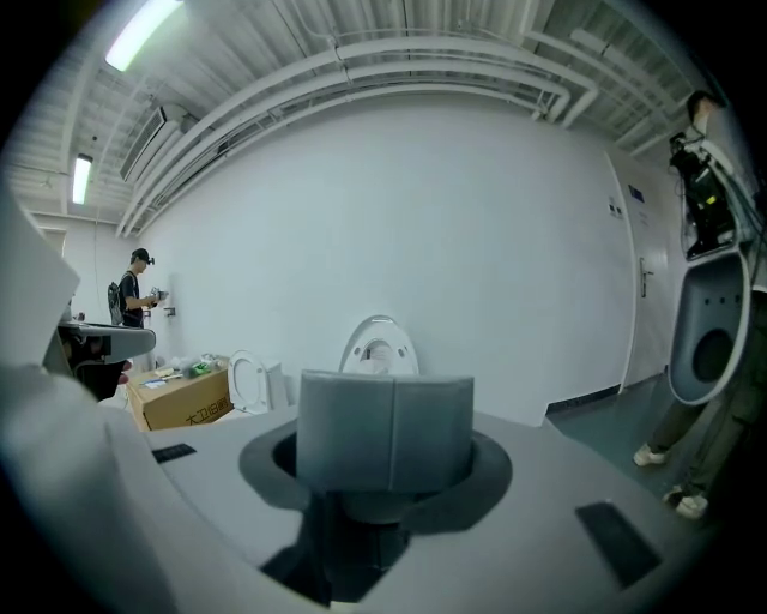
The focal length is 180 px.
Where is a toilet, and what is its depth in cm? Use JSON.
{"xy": [379, 348], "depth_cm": 95.3}
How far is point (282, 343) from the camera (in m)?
1.135
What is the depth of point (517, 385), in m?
0.903
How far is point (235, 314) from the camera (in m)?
1.192
